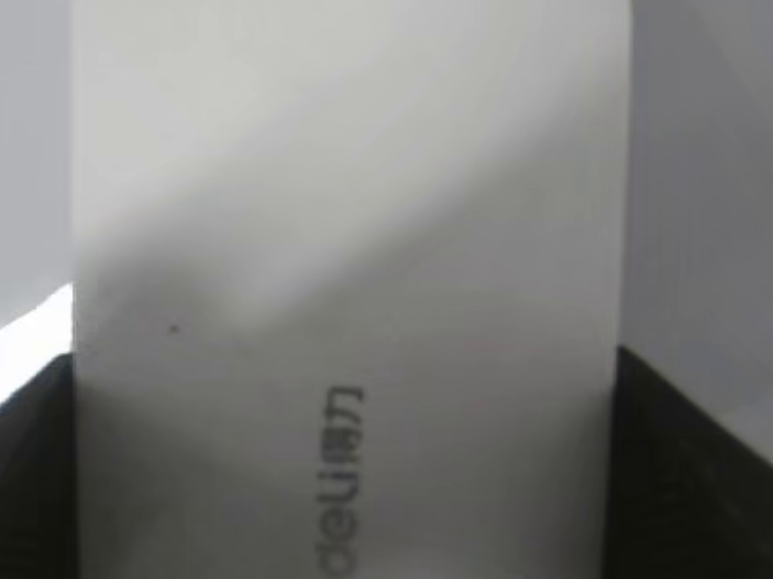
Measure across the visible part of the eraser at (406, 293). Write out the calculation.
Actual span: about 6.0 cm
Endpoints: (74, 293), (618, 294)
Apparent span = sqrt((618 - 74)^2 + (294 - 293)^2) = 544 px
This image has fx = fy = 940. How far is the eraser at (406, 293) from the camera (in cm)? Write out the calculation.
Depth = focal length * actual span / apparent span = 940 * 6.0 / 544 = 10.4 cm
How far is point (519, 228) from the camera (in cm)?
10.2
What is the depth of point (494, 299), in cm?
10.3
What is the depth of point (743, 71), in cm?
14.2
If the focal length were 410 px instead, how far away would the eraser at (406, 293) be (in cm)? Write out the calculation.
Depth = focal length * actual span / apparent span = 410 * 6.0 / 544 = 4.5 cm
